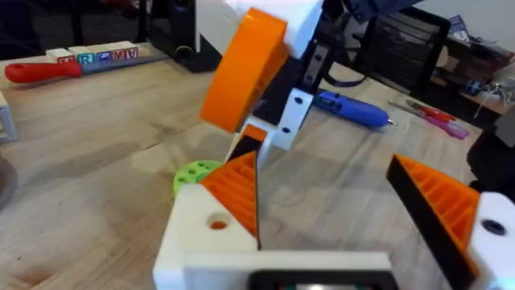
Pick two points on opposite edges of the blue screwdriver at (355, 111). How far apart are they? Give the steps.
Real size ≈ 4.3 cm
Opposite edges: (352, 121), (359, 101)
Size in pixels = √((359 − 352)² + (121 − 101)²) = 21 px
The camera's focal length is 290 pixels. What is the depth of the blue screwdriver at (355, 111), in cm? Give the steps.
Distance = focal length × real size / size in pixels = 290 × 4.3 / 21 = 59.4 cm
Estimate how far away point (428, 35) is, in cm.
154.5
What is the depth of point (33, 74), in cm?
44.4
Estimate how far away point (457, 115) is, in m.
1.554
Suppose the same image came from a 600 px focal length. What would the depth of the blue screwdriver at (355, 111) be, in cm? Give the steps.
Distance = focal length × real size / size in pixels = 600 × 4.3 / 21 = 122.9 cm
